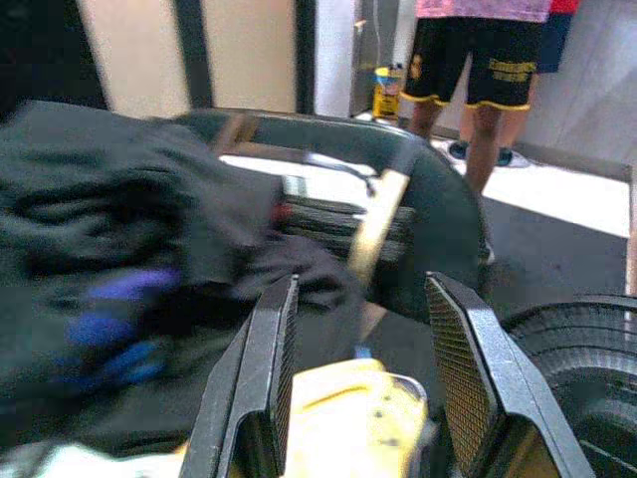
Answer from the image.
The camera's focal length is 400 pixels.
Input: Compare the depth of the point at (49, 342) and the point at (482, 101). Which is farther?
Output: The point at (482, 101).
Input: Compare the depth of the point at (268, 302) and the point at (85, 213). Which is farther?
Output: The point at (85, 213).
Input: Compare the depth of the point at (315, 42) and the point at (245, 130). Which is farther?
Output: The point at (315, 42).
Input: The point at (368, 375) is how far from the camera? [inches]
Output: 8.6 inches.
